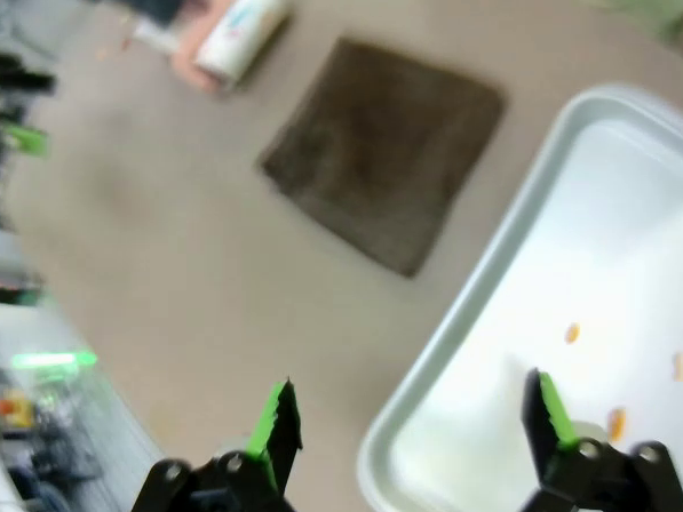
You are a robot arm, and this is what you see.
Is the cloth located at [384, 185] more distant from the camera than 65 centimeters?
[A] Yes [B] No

[B] No

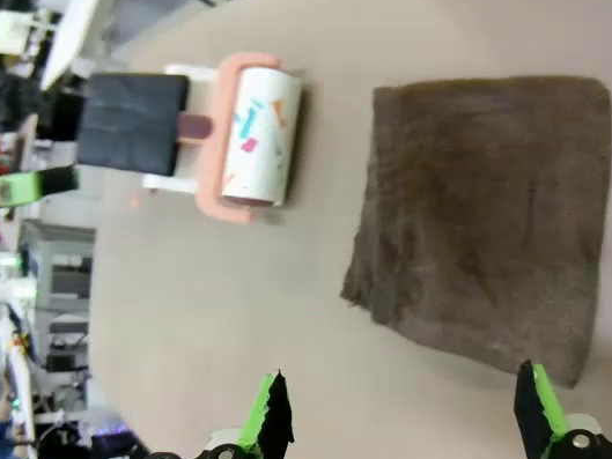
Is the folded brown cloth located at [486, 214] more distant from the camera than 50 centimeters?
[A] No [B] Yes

[A] No

